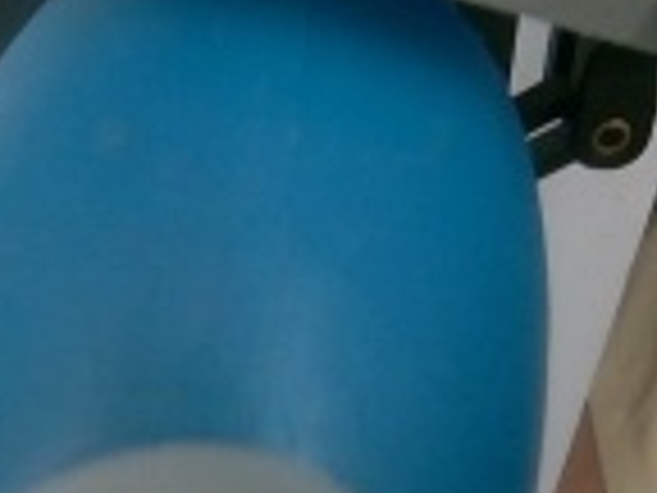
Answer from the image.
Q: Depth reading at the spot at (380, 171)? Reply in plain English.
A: Its depth is about 9.8 cm.
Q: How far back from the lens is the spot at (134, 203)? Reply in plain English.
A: Around 9.3 cm.
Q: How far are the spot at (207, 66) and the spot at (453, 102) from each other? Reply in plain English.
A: 2.5 cm
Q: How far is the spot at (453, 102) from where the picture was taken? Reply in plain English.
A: About 10.5 cm.
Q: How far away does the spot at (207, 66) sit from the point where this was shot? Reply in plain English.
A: It's roughly 9.7 cm from the lens.
